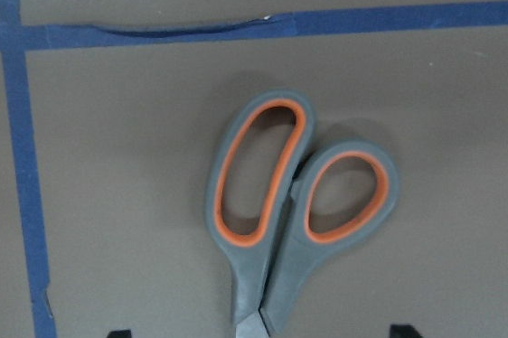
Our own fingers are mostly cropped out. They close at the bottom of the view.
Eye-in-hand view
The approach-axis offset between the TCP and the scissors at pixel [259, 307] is 29 mm.
